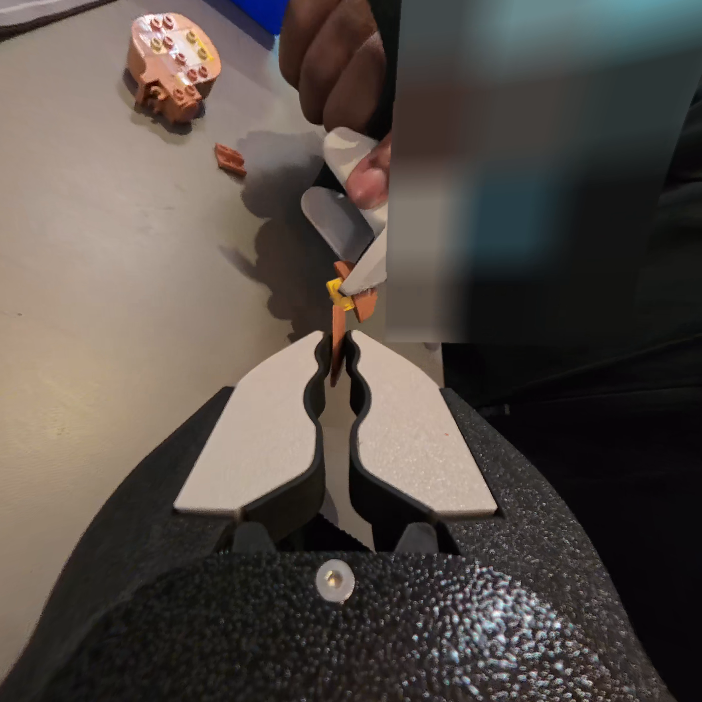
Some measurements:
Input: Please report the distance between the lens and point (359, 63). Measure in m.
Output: 0.139 m
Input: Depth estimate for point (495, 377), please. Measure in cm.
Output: 26.9 cm
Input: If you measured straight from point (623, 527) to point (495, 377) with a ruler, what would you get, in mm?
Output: 120 mm
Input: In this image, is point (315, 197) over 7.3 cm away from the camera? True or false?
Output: true
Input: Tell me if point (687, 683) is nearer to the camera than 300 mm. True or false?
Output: true
